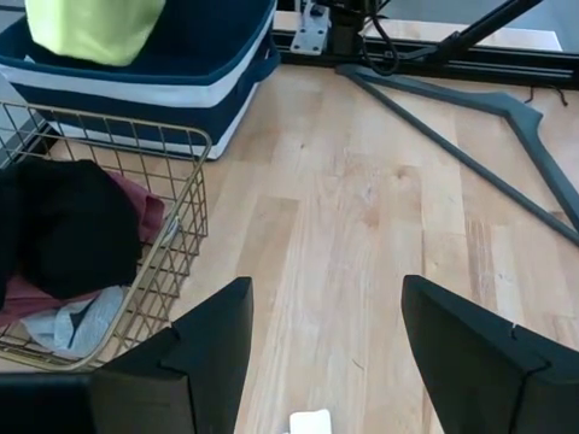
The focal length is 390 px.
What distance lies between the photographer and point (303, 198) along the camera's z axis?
1.510 feet

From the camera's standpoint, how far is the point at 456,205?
1.471ft

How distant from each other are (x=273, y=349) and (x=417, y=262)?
172 millimetres

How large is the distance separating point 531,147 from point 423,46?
24.2 cm

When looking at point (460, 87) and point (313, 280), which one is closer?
point (313, 280)

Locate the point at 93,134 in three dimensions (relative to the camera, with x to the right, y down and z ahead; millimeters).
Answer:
(-251, -106, 498)

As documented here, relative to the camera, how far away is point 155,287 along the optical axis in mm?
390

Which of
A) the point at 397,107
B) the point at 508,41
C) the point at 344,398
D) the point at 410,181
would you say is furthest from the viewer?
the point at 508,41

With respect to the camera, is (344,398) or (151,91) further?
(151,91)

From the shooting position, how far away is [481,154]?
498 millimetres

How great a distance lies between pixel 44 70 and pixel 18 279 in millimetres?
231

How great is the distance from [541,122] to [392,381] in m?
0.429

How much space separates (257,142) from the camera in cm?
52.2

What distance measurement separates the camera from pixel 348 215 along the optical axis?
0.443m

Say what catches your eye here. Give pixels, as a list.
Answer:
- hanger (472, 162)

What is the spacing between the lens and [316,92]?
1.940ft

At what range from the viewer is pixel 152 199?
1.295 feet

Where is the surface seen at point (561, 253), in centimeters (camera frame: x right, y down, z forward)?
(28.4, 3.9, 40.5)
